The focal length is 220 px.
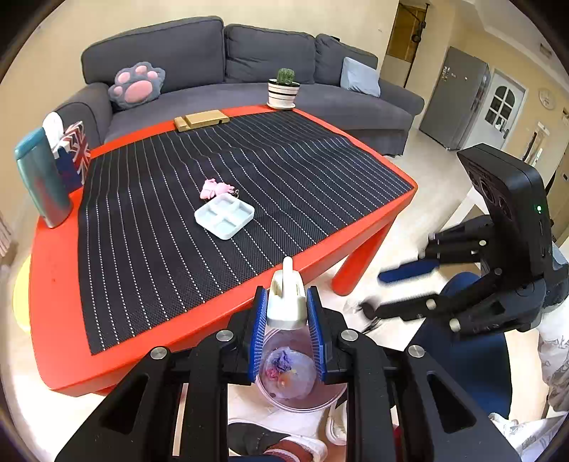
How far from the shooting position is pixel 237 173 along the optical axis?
1.062 feet

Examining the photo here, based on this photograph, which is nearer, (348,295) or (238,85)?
(348,295)

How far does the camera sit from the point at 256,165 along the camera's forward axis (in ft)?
1.143

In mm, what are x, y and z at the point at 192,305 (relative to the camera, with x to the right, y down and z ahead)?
(-89, 61, 186)

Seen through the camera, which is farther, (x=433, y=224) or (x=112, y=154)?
(x=433, y=224)

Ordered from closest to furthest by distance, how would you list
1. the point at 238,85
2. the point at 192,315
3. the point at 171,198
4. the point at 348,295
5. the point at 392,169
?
the point at 192,315
the point at 171,198
the point at 392,169
the point at 348,295
the point at 238,85

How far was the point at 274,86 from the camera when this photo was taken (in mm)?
515

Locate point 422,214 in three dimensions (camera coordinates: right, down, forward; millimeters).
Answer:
(836, -160, 1157)

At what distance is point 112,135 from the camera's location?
48.0cm

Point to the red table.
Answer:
(53,284)

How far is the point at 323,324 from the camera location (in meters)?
0.084

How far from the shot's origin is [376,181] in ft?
1.251

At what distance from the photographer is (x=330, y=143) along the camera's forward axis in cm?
45.4

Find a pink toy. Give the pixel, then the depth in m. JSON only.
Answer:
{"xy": [213, 188], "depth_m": 0.278}

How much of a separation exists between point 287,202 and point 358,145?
317 millimetres

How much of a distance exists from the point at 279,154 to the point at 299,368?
0.545 meters

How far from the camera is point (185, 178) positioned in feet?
0.984

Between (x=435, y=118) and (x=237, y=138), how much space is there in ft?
11.571

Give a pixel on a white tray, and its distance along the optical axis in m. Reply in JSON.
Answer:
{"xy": [224, 216], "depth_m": 0.249}

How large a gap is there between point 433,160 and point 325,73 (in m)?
1.541
